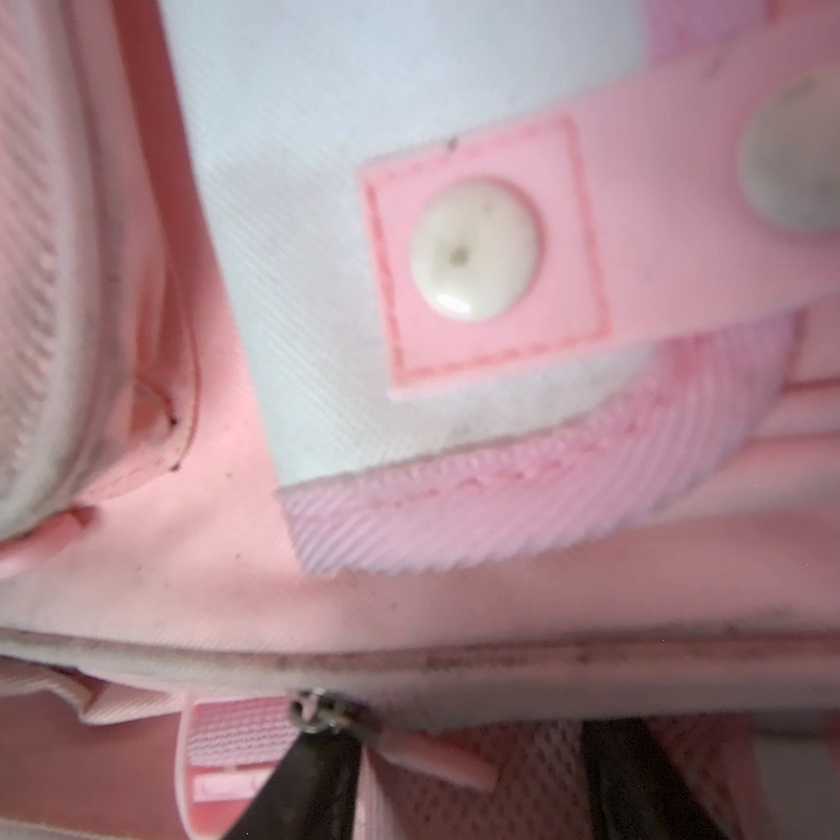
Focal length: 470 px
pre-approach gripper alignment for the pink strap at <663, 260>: 0.021 metres to the right, 0.081 metres up
